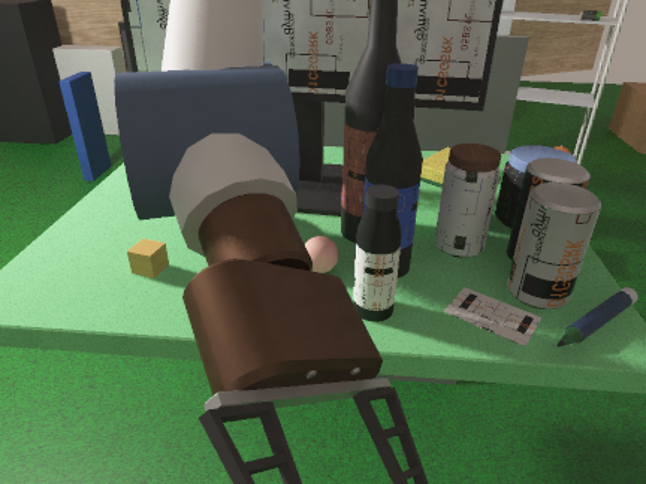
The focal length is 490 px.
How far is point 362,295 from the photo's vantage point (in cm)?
49.5

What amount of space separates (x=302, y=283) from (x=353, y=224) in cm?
37.6

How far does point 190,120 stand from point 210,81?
0.101ft

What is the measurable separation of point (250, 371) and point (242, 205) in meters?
0.099

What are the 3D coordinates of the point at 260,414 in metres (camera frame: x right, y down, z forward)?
(-0.026, 0.072, 0.208)

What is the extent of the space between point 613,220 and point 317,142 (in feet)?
6.999

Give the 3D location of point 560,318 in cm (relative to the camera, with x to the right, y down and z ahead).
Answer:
(24.6, 8.0, 51.4)

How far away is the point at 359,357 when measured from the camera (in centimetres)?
24.9

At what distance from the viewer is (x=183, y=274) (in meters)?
0.575

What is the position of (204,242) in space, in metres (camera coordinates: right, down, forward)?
(-0.066, 0.000, 0.275)

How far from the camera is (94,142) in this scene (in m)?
2.645

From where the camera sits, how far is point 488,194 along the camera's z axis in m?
0.564

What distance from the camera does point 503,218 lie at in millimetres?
677

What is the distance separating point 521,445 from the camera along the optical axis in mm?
1289

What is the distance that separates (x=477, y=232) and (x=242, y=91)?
1.253 feet

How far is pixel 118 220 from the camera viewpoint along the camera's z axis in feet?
2.241

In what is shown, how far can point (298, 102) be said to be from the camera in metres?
0.716
